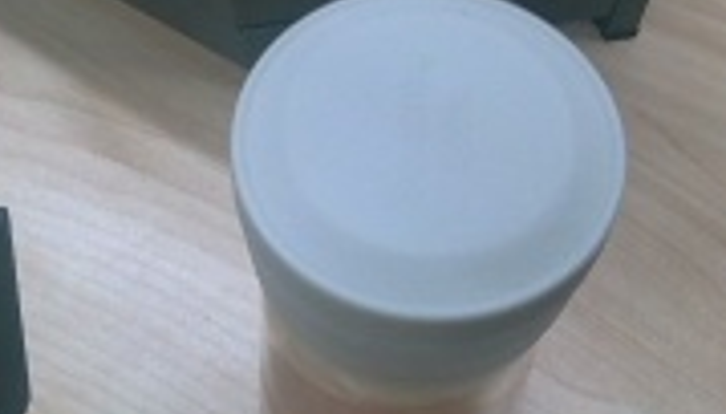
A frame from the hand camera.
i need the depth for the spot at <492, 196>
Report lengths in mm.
Close to 114 mm.

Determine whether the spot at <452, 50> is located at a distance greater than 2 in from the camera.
Yes.

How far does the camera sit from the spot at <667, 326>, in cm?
That's 24.4 cm.

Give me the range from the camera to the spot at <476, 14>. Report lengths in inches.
Roughly 5.1 in.

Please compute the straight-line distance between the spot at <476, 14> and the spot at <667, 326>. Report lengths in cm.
~14.6 cm

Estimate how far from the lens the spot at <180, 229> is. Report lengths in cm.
Around 25.4 cm.

